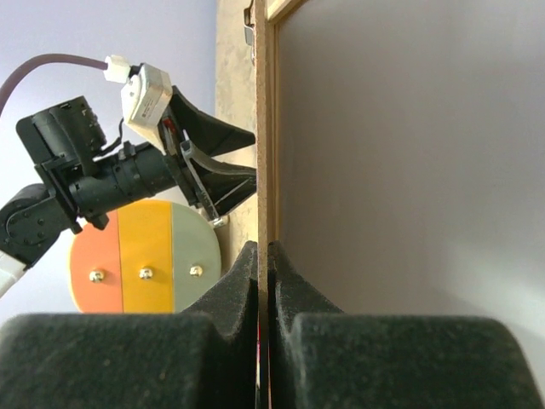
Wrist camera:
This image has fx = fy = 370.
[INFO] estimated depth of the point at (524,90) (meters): 0.157
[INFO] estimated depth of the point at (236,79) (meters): 0.556
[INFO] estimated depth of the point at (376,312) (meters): 0.257
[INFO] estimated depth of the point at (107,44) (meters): 0.643
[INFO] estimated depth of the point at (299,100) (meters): 0.359
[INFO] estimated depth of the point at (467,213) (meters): 0.186
